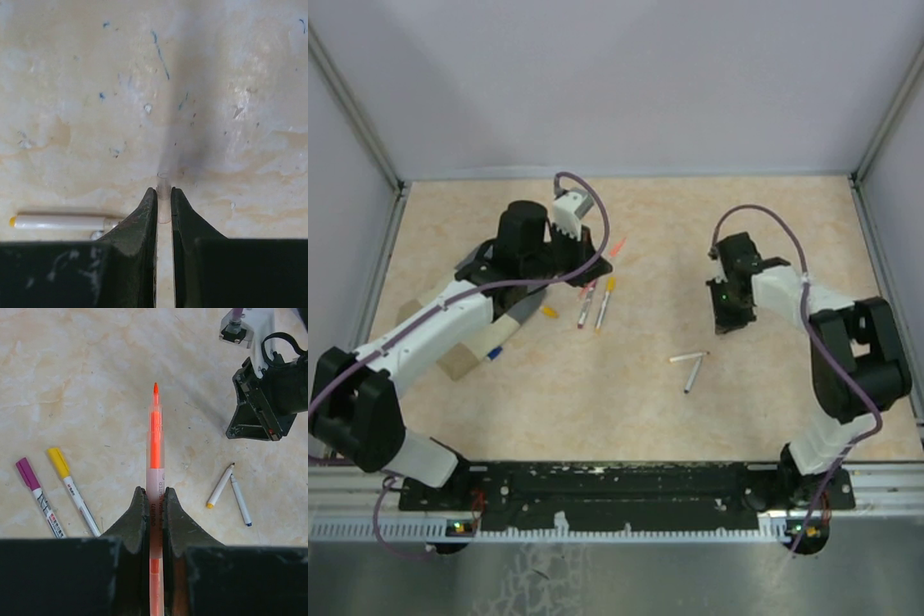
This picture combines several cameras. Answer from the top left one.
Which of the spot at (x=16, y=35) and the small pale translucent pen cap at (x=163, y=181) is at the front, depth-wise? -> the spot at (x=16, y=35)
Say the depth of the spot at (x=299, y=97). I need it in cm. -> approx. 12.2 cm
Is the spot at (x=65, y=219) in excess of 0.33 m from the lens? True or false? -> false
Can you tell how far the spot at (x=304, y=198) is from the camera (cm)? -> approx. 15.2 cm
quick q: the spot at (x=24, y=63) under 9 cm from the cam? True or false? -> false
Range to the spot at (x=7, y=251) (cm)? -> approx. 3.4 cm
